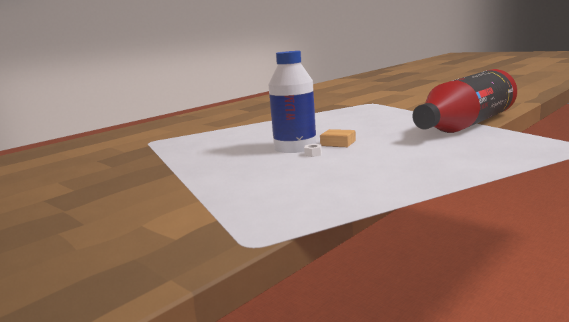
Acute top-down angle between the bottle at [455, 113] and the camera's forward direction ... 48°
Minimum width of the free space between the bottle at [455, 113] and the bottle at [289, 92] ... 11.8 centimetres
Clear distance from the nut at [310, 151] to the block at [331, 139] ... 2.5 centimetres
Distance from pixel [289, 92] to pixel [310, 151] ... 7.4 centimetres
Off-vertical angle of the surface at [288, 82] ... 30°
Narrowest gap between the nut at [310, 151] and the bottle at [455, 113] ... 11.7 centimetres
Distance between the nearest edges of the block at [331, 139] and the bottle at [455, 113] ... 7.2 centimetres
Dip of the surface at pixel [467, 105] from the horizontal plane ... 78°
